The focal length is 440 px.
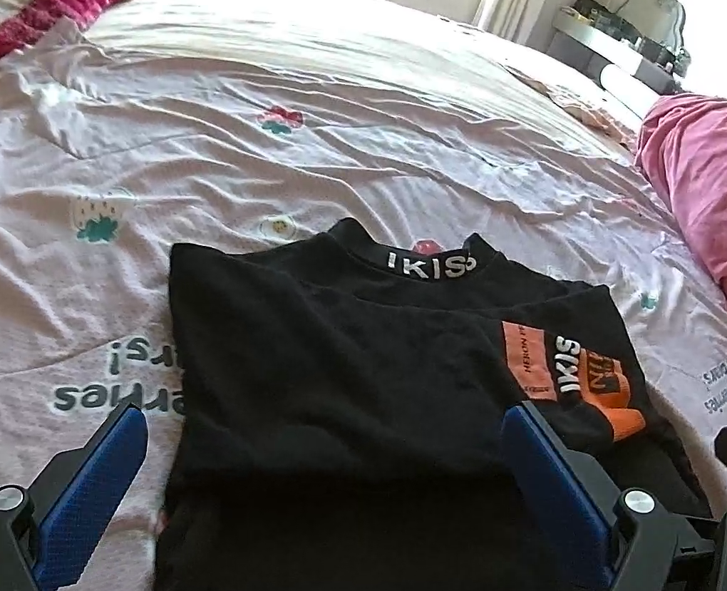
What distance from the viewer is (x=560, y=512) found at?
7.9cm

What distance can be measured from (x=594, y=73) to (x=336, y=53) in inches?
104.55

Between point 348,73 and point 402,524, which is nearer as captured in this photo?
point 402,524

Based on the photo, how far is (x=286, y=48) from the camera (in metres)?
0.71

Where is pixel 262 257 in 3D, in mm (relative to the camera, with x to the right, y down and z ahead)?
(-76, -29, 324)

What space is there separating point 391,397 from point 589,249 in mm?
377

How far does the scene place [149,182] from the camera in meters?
0.35

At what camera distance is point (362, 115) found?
56.5 cm

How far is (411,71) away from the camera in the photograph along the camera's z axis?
795 mm

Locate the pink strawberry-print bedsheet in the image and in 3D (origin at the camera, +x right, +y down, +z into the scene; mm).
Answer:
[194, 140], at (-173, -162, 413)

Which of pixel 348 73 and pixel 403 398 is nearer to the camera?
pixel 403 398

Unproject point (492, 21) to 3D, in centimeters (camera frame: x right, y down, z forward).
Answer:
(89.8, -179.7, 242.4)

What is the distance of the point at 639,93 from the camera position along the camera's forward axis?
194.2 centimetres

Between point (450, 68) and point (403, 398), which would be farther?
point (450, 68)

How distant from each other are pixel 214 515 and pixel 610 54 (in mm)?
2989

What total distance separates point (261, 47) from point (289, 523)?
0.76 metres

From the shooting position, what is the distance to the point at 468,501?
0.758 ft

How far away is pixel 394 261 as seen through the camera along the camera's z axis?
36.4 cm
